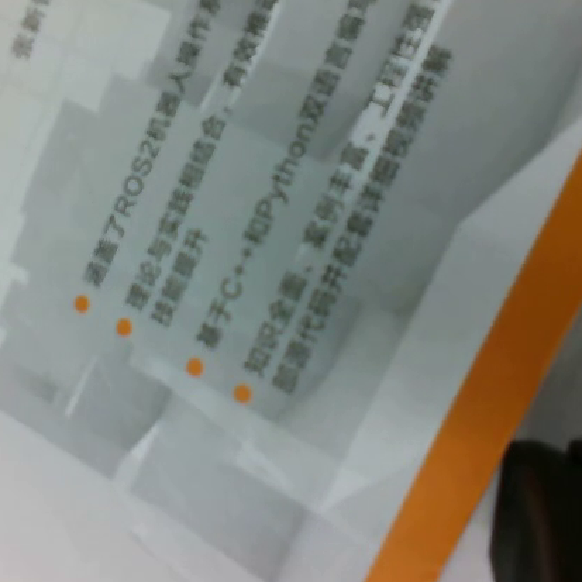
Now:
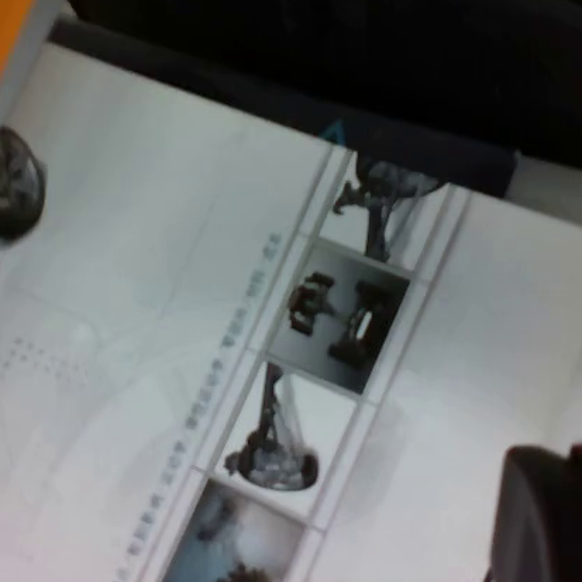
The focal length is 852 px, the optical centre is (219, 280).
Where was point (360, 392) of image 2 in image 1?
out of view
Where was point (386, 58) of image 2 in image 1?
out of view
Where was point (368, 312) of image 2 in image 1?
out of view
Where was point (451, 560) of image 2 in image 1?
out of view
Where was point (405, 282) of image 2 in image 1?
out of view
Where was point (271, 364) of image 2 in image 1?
out of view
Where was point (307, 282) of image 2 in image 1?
out of view
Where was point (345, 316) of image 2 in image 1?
out of view
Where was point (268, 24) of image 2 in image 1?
out of view
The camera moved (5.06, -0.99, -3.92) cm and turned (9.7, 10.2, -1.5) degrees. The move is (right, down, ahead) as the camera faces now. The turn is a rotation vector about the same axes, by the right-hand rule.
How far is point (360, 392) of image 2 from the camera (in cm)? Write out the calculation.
Match in image 1: out of view, so can't triangulate
Depth ≈ 16.4 cm
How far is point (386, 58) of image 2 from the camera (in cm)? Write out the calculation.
Match in image 1: out of view, so can't triangulate
Depth ≈ 19.6 cm
